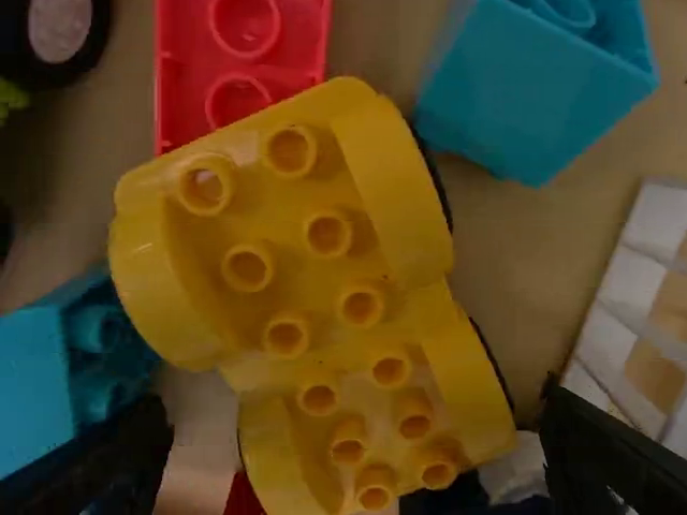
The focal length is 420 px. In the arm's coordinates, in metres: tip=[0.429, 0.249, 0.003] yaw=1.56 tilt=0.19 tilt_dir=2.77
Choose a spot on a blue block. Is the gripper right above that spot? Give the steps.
Blue block: at (531, 90)
Spot straight below the gripper: (354, 413)
Gap right in the picture ≈ 0.033 m
Gap up in the picture ≈ 0.068 m
Picture right, in the arm's axes = (cos(yaw), sin(yaw)) = (cos(1.56), sin(1.56)) = (0.011, 1.000)
Picture up, in the arm's axes = (-sin(yaw), cos(yaw)) = (-1.000, 0.011)
Move = gap right × picture right + gap up × picture up = 0.033 × (0.011, 1.000) + 0.068 × (-1.000, 0.011) = (-0.068, 0.034) m
Target = tip + move = (0.429, 0.249) + (-0.068, 0.034) = (0.361, 0.283) m
Distance to move = √((-0.068)² + 0.034²) = 0.076 m
Lined up (within 0.02 m)? 0.076 ≥ 0.02, so no
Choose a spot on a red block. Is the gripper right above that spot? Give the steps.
Red block: at (242, 55)
Spot straight below the gripper: (354, 413)
Gap right in the picture ≈ -0.021 m
Gap up in the picture ≈ 0.075 m
Picture right, in the arm's axes = (cos(yaw), sin(yaw)) = (cos(1.56), sin(1.56)) = (0.011, 1.000)
Picture up, in the arm's axes = (-sin(yaw), cos(yaw)) = (-1.000, 0.011)
Move = gap right × picture right + gap up × picture up = -0.021 × (0.011, 1.000) + 0.075 × (-1.000, 0.011) = (-0.075, -0.020) m
Target = tip + move = (0.429, 0.249) + (-0.075, -0.020) = (0.354, 0.229) m
Distance to move = √((-0.075)² + (-0.020)²) = 0.078 m
Lined up (within 0.02 m)? 0.078 ≥ 0.02, so no
